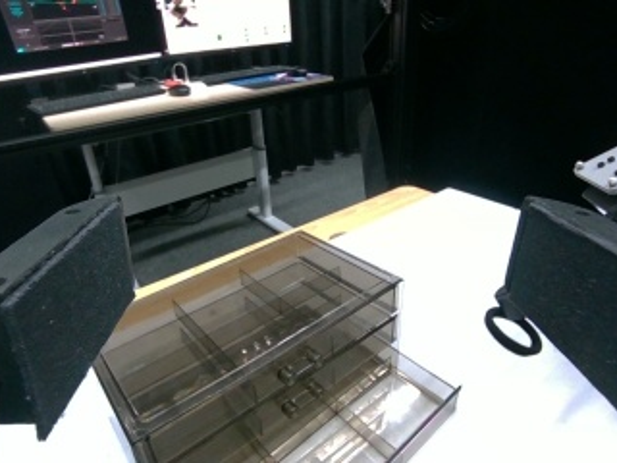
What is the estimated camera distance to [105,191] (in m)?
1.748

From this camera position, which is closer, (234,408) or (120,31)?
(234,408)

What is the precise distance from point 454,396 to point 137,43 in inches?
67.11

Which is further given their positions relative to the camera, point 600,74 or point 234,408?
point 600,74

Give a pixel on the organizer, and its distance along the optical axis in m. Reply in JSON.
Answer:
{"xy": [267, 326], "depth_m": 0.361}

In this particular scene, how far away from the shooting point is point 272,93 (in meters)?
1.358

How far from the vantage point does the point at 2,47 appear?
4.341 ft

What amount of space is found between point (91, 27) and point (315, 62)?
5.196ft

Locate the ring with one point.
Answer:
[511, 330]

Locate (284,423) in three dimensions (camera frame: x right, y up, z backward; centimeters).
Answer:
(-1.8, -14.4, -31.2)

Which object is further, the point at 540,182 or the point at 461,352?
the point at 540,182

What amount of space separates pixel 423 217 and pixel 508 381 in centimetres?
36.1

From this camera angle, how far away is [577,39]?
3.173 ft

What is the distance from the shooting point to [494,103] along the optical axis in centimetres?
122.0

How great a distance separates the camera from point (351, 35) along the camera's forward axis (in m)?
2.889

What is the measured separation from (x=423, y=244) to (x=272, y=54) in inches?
88.22

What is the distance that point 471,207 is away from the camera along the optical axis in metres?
0.734

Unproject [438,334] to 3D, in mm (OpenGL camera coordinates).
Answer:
(137, -109, -449)

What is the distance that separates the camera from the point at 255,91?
141.6 centimetres
